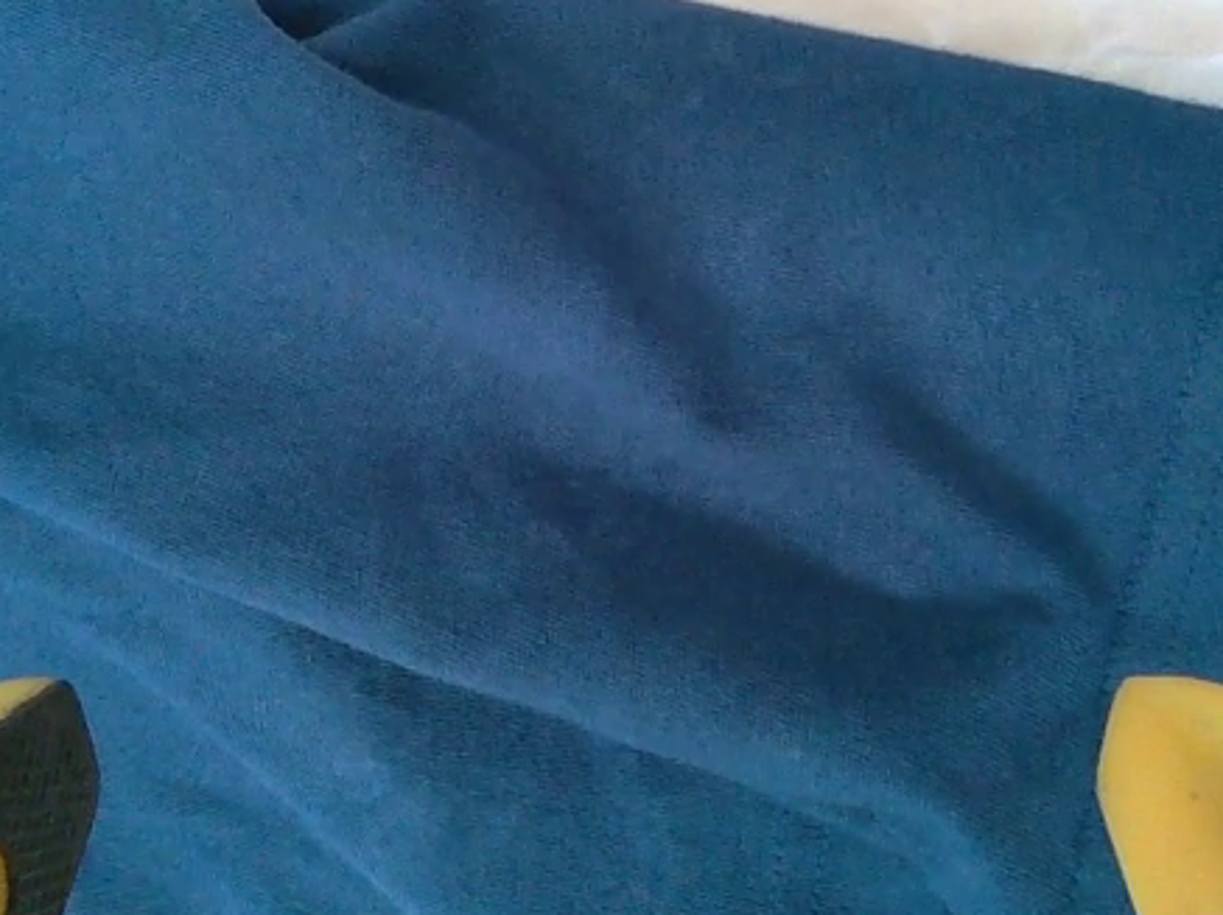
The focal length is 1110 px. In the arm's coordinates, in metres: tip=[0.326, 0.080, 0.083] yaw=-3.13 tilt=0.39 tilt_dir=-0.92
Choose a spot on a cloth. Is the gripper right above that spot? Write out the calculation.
Cloth: pixel (594, 468)
Where the gripper would land: (704, 502)
Offset right in the image ≈ -0.016 m
Offset up in the image ≈ 0.004 m
Image right, in the arm's axes = (cos(yaw), sin(yaw)) = (cos(-3.13), sin(-3.13)) = (-1.000, -0.012)
Image up, in the arm's axes = (-sin(yaw), cos(yaw)) = (0.012, -1.000)
Move = offset right * image right + offset up * image up = -0.016 * (-1.000, -0.012) + 0.004 * (0.012, -1.000) = (0.016, -0.004) m
New position = tip + move = (0.326, 0.080) + (0.016, -0.004) = (0.342, 0.076) m
Length of the move = sqrt(0.016^2 + (-0.004)^2) = 0.016 m
Lined up (within 0.02 m)? 0.016 < 0.02, so yes
